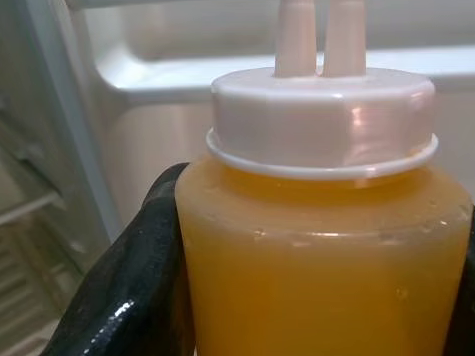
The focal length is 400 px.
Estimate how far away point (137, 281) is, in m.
0.055
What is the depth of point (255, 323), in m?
0.058
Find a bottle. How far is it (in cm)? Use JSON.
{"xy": [324, 235], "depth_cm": 5.2}
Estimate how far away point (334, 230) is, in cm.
5.3
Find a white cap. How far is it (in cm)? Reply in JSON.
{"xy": [353, 122], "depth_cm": 5.4}
